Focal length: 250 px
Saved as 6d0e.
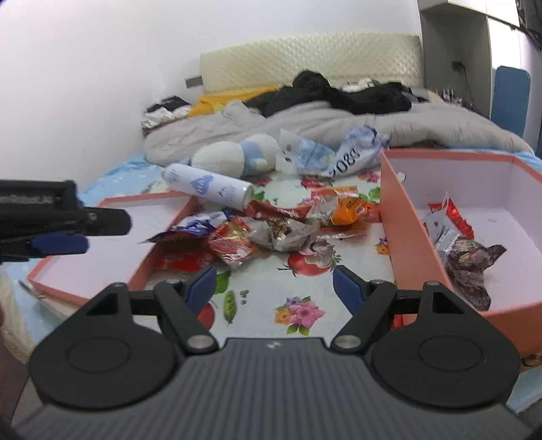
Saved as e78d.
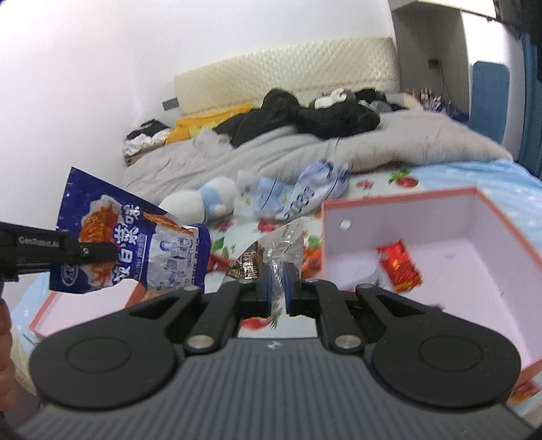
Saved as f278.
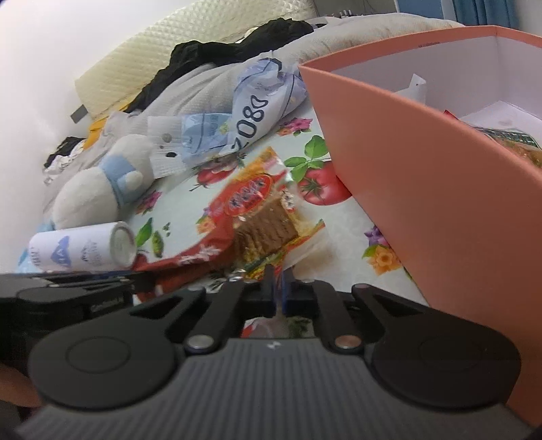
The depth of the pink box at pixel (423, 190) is 90 mm.
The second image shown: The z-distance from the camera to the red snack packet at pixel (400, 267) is 382 mm.
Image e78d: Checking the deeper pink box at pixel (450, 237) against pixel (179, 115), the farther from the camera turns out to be pixel (179, 115).
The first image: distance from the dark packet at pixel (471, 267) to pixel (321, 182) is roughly 388 mm
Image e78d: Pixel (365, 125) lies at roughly 846 mm from the camera.
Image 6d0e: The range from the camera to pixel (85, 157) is 1231 mm.
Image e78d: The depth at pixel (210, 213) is 621 mm.
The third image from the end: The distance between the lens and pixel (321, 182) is 568 mm.
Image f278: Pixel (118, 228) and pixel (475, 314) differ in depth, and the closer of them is pixel (475, 314).
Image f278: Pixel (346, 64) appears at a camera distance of 190 mm.
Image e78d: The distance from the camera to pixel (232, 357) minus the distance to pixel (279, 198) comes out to -613 mm.
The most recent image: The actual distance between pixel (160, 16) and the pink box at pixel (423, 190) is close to 1973 mm.
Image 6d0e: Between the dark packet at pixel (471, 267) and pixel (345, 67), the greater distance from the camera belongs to pixel (345, 67).
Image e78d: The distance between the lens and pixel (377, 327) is 64 mm.
